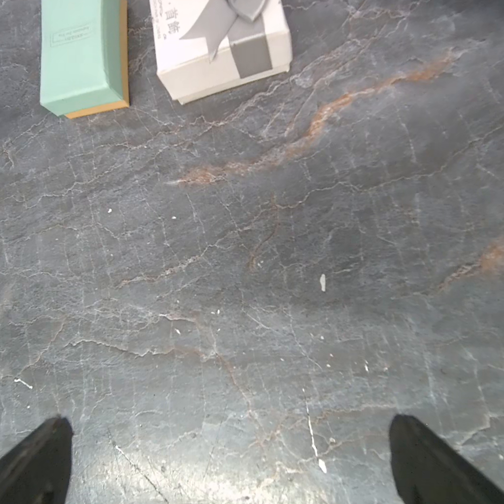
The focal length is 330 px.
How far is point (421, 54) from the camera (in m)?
0.185
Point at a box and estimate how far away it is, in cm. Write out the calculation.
Location: (83, 74)
Edges: (41, 42), (126, 40)
Apparent span = √((126 − 41)² + (42 − 40)²) = 85 px
True span ≈ 5.3 cm
Depth = focal length × true span ÷ apparent span = 330 × 5.3 ÷ 85 = 20.6 cm
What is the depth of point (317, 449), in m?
0.175
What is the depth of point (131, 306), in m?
0.210
